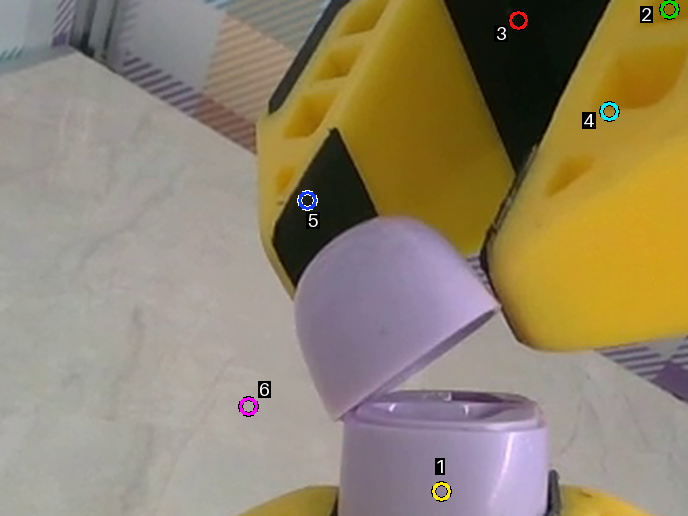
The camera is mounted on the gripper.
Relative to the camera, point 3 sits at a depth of 6.2 inches.
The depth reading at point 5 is 4.9 inches.
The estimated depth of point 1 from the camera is 2.8 inches.
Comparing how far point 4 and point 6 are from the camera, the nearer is point 4.
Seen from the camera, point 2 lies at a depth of 3.8 inches.
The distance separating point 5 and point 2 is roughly 2.3 inches.
